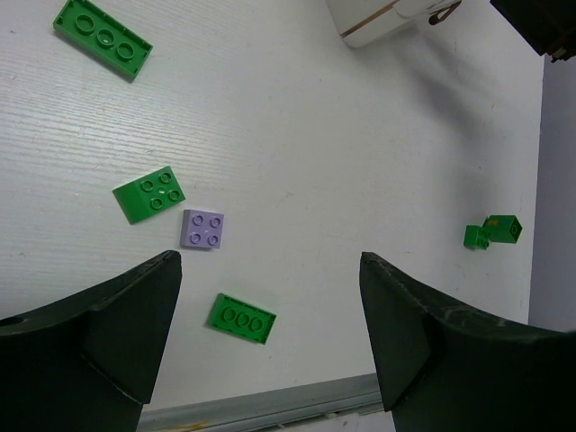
Judging from the image, the square dark green brick at <148, 195> is about 0.05m long.
For the square dark green brick at <148, 195>, the width is 0.03m.
The physical width of the light purple brick at <201, 225> comes out to 0.04m.
The depth of the light purple brick at <201, 225> is 0.31m.
